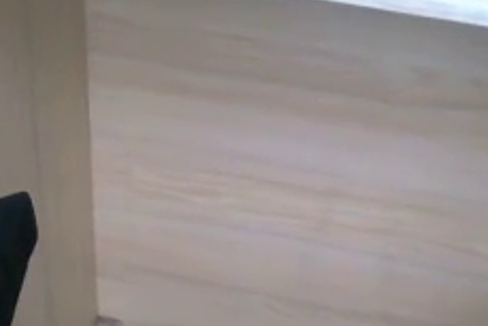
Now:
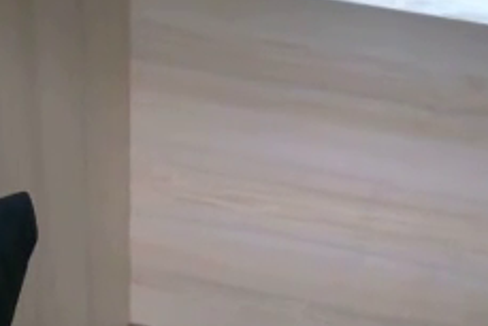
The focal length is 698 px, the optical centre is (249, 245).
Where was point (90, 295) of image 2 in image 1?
[46, 285]
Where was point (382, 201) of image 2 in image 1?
[338, 193]
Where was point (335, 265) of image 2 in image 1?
[294, 257]
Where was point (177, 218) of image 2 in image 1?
[138, 210]
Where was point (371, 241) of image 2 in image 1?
[329, 234]
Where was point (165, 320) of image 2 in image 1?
[132, 313]
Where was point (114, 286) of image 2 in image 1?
[75, 277]
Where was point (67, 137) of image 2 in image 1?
[12, 127]
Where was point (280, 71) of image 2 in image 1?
[231, 63]
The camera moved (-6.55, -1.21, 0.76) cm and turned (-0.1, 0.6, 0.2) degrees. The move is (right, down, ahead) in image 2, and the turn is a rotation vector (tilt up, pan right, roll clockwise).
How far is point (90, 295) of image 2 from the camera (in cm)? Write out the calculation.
Match in image 1: (46, 285)
Lens distortion: small
Corrected for the turn = (46, 285) rotated by (0.1, -0.6, -0.2) degrees = (38, 285)
Parallax in x = 38 - 90 = -52 px
Pixels from centre = 38 - 249 = -211 px
Depth = (focal length · move right - pixels from centre · move ahead) / parallax = (698 · (-6.55) - (-211) · 0.76) / (-52) = (-4571.9 - (-160.36)) / (-52) = -4411.54 / (-52) = 84.8 cm
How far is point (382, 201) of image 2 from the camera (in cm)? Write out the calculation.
Match in image 1: (338, 193)
Lens distortion: small
Corrected for the turn = (338, 193) rotated by (0.1, -0.6, -0.2) degrees = (330, 192)
Parallax in x = 330 - 382 = -52 px
Pixels from centre = 330 - 249 = 81 px
Depth = (focal length · move right - pixels from centre · move ahead) / parallax = (698 · (-6.55) - 81 · 0.76) / (-52) = (-4571.9 - 61.56) / (-52) = -4633.46 / (-52) = 89.1 cm
